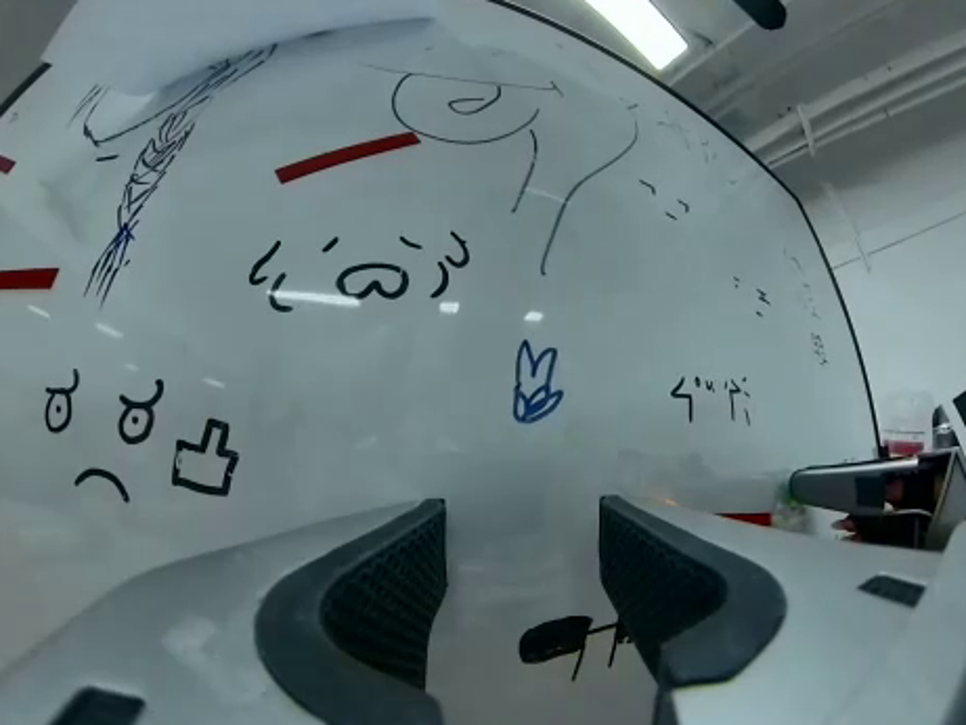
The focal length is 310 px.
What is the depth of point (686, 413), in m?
0.173
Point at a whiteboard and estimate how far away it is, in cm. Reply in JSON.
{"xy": [455, 256], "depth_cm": 14.5}
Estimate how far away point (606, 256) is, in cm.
18.8
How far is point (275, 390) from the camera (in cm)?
9.7
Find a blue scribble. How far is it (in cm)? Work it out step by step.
Pixel: (533, 376)
Edges: (538, 355), (538, 420)
Span in the image = 420 - 355 = 65 px
True span ≈ 2.9 cm
Distance = focal length * true span / span in the image = 310 * 2.9 / 65 = 13.8 cm
